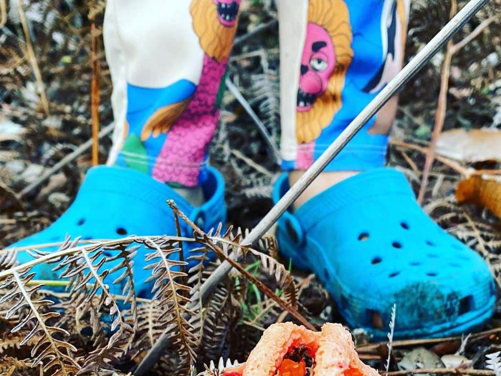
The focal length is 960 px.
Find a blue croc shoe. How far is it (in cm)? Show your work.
Location: (385, 258)
Opposite edges: (275, 191), (487, 318)
Size in the image = √((487 − 275)² + (318 − 191)²) = 247 px
Physical size ≈ 15.3 cm
Distance = focal length × physical size / size in the image = 960 × 15.3 / 247 = 59.5 cm
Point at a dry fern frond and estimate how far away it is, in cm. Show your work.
Location: (173, 299)
Opposite edges: (159, 239), (188, 371)
Size in the image = √((188 − 159)² + (371 − 239)²) = 135 px
Physical size ≈ 5.7 cm
Distance = focal length × physical size / size in the image = 960 × 5.7 / 135 = 40.5 cm
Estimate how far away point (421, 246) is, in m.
0.597
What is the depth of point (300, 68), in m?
0.620
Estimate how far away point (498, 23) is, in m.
0.836
